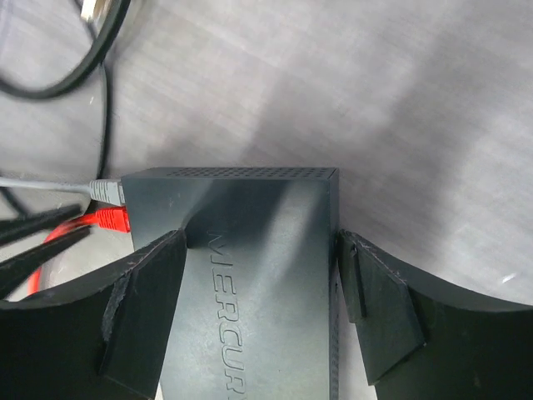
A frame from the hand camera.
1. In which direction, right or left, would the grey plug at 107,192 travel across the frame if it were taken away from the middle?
left
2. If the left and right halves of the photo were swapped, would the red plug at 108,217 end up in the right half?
yes
